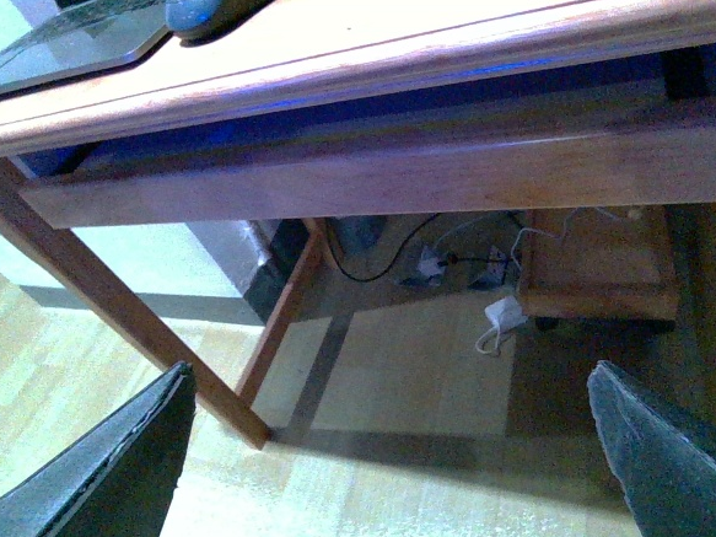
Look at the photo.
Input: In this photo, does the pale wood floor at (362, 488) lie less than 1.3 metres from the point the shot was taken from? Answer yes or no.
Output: Yes.
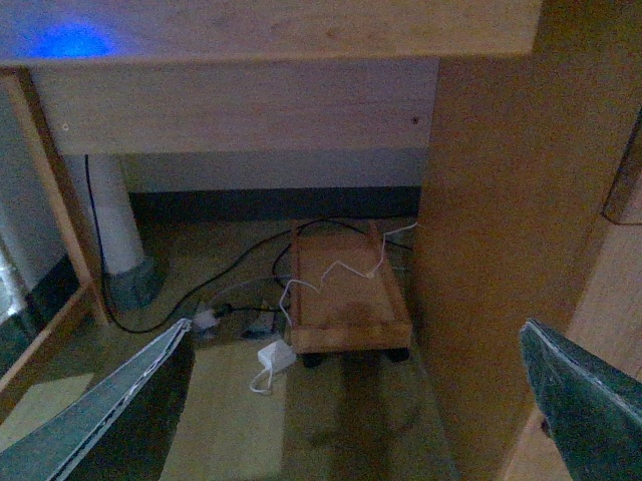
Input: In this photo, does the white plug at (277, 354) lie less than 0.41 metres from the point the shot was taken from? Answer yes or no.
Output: No.
